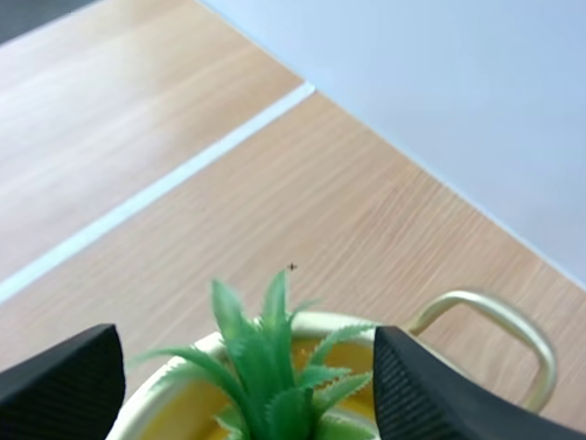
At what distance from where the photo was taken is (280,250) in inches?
10.97

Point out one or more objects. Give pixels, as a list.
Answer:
- crown (270, 388)

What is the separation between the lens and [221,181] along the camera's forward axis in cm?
30.8

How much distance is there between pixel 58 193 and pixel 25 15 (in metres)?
1.39

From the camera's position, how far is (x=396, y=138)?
315 mm

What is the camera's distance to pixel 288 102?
34.8 cm

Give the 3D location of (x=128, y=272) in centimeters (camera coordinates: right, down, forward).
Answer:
(-9.9, 3.2, 27.3)

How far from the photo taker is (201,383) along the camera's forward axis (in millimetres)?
181

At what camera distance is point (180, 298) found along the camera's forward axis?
0.26m

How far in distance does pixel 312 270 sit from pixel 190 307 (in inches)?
2.91

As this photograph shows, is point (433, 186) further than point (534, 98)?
Yes

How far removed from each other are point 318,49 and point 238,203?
0.13 meters

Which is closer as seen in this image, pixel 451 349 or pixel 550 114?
pixel 550 114

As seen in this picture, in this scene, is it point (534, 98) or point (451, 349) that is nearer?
point (534, 98)

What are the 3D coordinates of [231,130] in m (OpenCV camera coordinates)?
(-0.045, -0.066, 0.333)

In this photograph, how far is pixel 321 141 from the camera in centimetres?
32.5

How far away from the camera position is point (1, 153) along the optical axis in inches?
12.84

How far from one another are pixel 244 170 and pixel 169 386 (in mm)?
173
